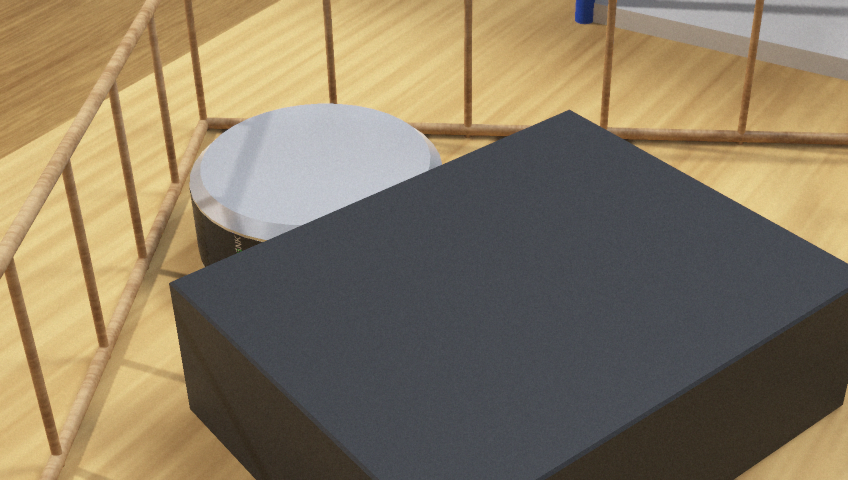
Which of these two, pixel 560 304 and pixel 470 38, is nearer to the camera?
pixel 560 304

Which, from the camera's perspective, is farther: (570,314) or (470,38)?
(470,38)

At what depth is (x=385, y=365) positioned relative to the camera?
0.324 meters

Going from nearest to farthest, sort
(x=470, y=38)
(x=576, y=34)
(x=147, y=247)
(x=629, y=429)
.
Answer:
1. (x=629, y=429)
2. (x=147, y=247)
3. (x=470, y=38)
4. (x=576, y=34)

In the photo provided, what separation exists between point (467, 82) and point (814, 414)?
193 millimetres

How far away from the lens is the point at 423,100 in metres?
0.535

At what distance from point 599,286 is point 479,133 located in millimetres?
169

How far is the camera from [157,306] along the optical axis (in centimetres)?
42.5

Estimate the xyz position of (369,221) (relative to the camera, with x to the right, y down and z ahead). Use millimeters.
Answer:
(-16, -5, 377)

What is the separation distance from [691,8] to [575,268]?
0.262m

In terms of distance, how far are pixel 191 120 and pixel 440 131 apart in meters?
0.103

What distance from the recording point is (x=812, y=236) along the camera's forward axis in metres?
0.450

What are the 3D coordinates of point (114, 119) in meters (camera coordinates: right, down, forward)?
(-0.098, -0.038, 0.407)

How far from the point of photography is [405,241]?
1.208ft

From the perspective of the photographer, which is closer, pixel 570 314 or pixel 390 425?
pixel 390 425

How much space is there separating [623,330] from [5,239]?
15.9cm

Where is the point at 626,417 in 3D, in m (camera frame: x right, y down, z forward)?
(0.048, 0.042, 0.307)

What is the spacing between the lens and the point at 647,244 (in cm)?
36.5

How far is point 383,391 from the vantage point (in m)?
0.316

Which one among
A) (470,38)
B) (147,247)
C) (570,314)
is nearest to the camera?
(570,314)

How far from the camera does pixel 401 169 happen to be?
425mm

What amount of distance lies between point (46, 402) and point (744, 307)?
0.623 feet

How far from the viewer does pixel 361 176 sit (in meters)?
0.422
